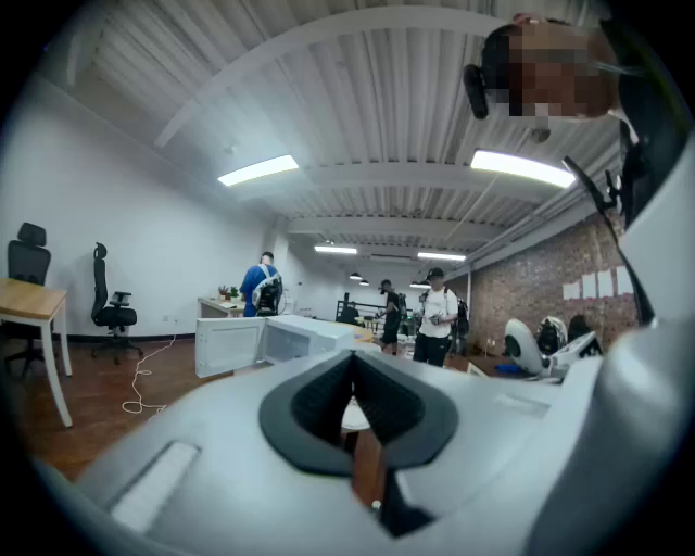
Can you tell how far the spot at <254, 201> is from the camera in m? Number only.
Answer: 3.05
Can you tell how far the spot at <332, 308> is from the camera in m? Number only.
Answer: 5.23
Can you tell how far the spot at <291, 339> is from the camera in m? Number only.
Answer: 0.76
